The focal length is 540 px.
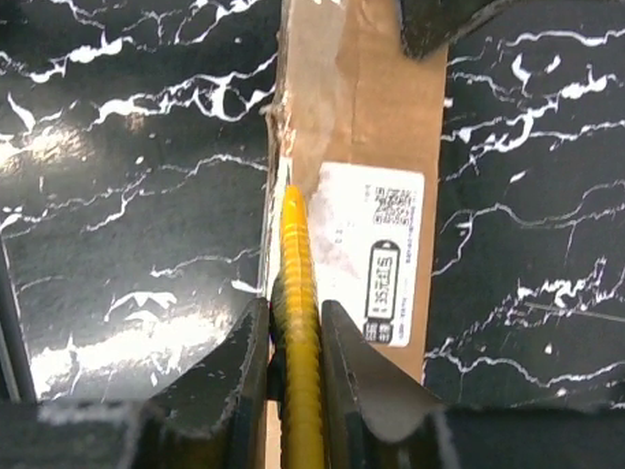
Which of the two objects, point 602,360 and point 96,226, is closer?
point 96,226

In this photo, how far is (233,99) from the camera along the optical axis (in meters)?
0.298

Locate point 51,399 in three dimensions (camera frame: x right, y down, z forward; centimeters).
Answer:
(-14.4, 9.1, 28.9)

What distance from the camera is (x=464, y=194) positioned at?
0.310 m

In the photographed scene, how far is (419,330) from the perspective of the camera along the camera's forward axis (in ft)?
0.767

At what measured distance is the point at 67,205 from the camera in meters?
0.290

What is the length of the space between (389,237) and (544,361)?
15.2 centimetres

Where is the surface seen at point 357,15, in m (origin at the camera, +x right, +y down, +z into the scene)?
(0.019, -0.093, 0.229)

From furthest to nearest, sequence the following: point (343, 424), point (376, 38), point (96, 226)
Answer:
point (96, 226) > point (376, 38) > point (343, 424)

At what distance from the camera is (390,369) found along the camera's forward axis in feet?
0.304

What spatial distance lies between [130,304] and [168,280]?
0.97 inches

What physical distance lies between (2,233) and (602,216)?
342 millimetres

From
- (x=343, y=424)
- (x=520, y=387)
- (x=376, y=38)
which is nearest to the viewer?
(x=343, y=424)

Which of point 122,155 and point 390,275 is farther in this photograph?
point 122,155

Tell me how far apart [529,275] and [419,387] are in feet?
0.834

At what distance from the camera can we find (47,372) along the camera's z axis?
28.9cm

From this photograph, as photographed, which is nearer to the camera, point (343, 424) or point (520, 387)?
point (343, 424)

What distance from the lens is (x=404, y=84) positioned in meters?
0.234

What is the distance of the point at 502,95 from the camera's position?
1.025ft

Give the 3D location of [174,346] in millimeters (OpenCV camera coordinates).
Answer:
(-77, 62, 295)

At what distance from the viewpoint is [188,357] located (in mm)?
296

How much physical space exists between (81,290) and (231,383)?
0.234 meters

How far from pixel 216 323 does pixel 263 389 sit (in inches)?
8.17
